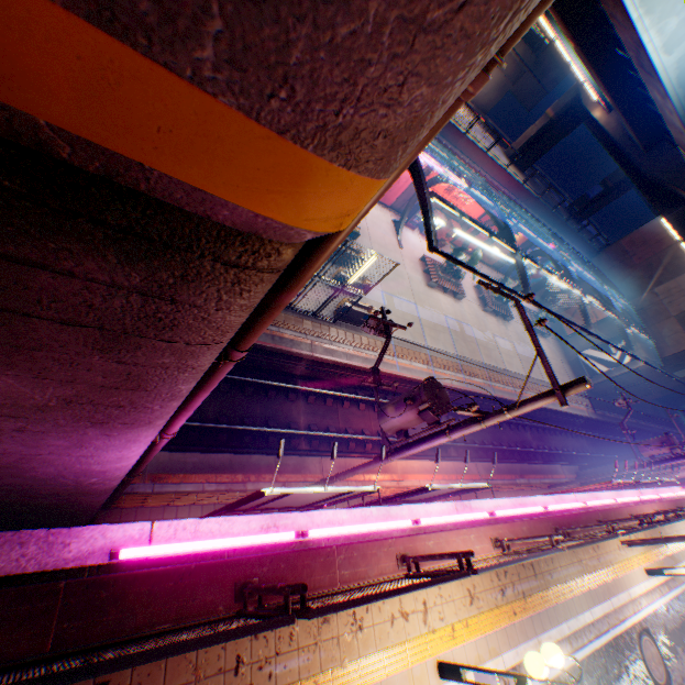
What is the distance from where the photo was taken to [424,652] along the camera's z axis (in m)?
5.97

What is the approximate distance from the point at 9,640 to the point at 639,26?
53.5 feet

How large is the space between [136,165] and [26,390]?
2.23 meters

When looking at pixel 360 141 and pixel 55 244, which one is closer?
pixel 360 141

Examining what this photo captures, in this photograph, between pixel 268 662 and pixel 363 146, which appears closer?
pixel 363 146

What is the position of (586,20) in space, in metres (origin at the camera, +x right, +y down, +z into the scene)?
(12.72, -16.78, 18.17)

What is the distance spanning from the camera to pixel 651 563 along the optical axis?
1243 centimetres

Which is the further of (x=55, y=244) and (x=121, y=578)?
(x=121, y=578)

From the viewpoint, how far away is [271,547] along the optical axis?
531 cm

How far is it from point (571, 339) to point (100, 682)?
42240mm

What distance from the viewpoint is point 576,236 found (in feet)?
109

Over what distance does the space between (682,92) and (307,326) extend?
49.8 feet

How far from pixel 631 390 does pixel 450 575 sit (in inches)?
1781

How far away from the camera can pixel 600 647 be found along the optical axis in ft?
29.6

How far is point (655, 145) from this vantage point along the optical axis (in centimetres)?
2499

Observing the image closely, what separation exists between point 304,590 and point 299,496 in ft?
13.9

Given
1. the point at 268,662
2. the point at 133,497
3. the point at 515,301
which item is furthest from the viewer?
the point at 133,497

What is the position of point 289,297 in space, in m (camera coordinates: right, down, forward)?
(-0.39, -0.34, 2.64)

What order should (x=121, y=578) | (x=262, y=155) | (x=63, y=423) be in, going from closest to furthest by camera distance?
(x=262, y=155)
(x=63, y=423)
(x=121, y=578)

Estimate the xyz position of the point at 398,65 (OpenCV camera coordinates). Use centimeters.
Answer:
(16, -81, 102)

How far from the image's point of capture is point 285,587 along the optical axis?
3.32m

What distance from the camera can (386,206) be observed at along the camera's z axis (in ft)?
90.4

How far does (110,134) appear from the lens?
108cm
